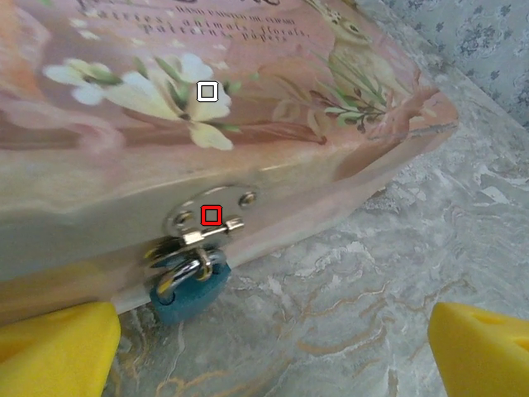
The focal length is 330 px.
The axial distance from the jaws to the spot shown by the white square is 0.4 inches.
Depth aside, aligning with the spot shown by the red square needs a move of 0.6 inches left and 1.5 inches up.
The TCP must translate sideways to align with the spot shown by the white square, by 0.6 inches left.
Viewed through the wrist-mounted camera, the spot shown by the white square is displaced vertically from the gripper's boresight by 2.4 inches up.
